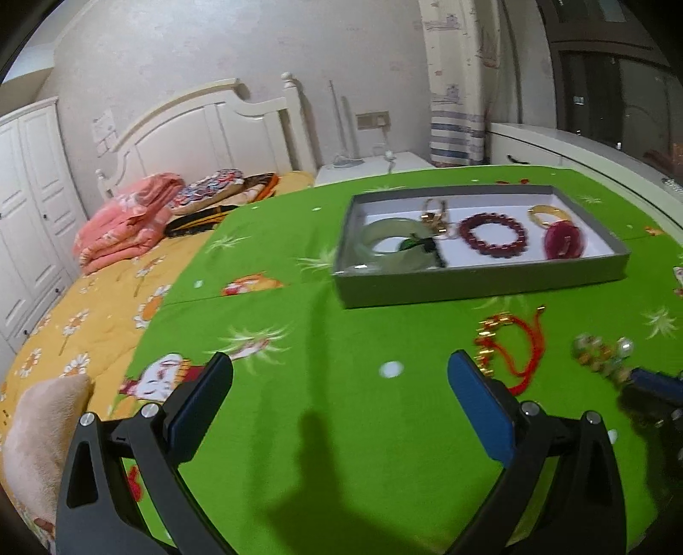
- Next: pixel (168, 154) or pixel (199, 486), which is closer to the camera?
- pixel (199, 486)
- Identify the one closer to the camera: pixel (233, 90) or pixel (144, 390).
- pixel (144, 390)
- Quick check: how far is pixel (233, 90) from pixel (168, 154)?
- 54.7 cm
